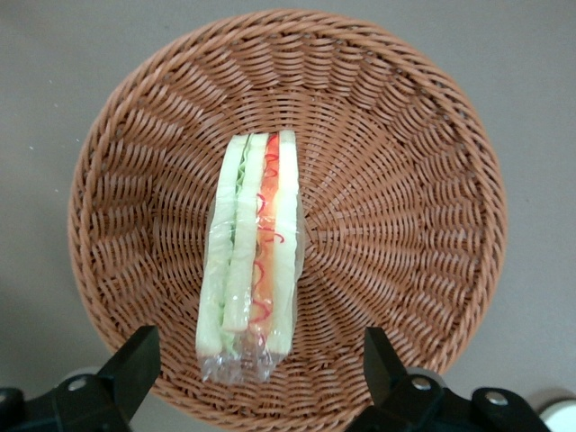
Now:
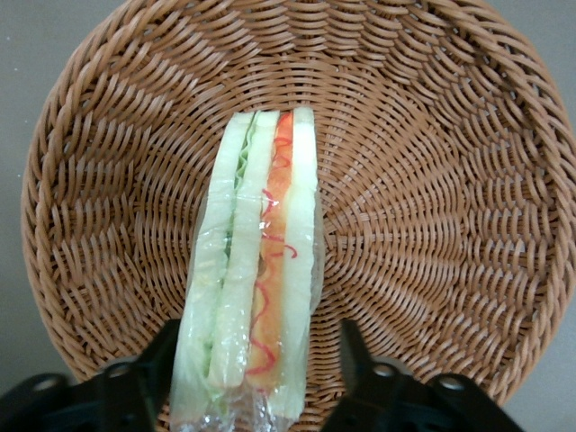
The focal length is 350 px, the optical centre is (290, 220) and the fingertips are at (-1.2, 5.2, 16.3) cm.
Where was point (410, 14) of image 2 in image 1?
[365, 59]
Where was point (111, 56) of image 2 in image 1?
[139, 96]
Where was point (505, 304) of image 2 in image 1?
[454, 281]
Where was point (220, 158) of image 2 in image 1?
[223, 171]
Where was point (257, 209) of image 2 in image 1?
[254, 208]
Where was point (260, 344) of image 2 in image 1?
[259, 302]
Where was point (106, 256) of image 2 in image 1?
[131, 254]
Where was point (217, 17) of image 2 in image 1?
[218, 64]
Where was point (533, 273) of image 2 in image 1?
[472, 254]
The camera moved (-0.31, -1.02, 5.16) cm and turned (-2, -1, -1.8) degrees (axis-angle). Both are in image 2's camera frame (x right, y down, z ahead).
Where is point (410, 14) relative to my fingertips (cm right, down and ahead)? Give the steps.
In image 1: (365, 59)
Lens distortion: small
With the camera's turn undone = (365, 59) rotated by (2, 1, 1.8) degrees = (378, 46)
Shift in x = 378 - 410 = -32 px
Pixels from centre = 378 - 290 = 88 px
Depth = (focal length × move right - pixels from centre × move ahead) / shift = (350 × (-0.31) - 88 × 5.16) / (-32) = (-108.5 - 454.08) / (-32) = -562.58 / (-32) = 17.6 cm
Right of the camera ≈ 6.1 cm
Down from the camera ≈ -10.5 cm
Offset = (right, down, depth) - fingertips = (6.1, -10.5, 17.6) - (-1.2, 5.2, 16.3) = (7.3, -15.7, 1.3) cm
Between the fingers? no
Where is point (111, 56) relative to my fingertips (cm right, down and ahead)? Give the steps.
In image 1: (139, 96)
Lens distortion: small
With the camera's turn undone = (139, 96) rotated by (2, 1, 1.8) degrees = (148, 78)
Shift in x = 148 - 111 = 37 px
Pixels from centre = 148 - 290 = -142 px
Depth = (focal length × move right - pixels from centre × move ahead) / shift = (350 × (-0.31) - (-142) × 5.16) / 37 = (-108.5 - (-732.72)) / 37 = 624.22 / 37 = 16.9 cm
Right of the camera = (x - centre x) × depth / focal length = (111 - 290) × 16.9 / 350 = -8.6 cm
Down from the camera = (y - centre y) × depth / focal length = (56 - 220) × 16.9 / 350 = -7.9 cm
Offset = (right, down, depth) - fingertips = (-8.6, -7.9, 16.9) - (-1.2, 5.2, 16.3) = (-7.4, -13.1, 0.6) cm
Between the fingers? no
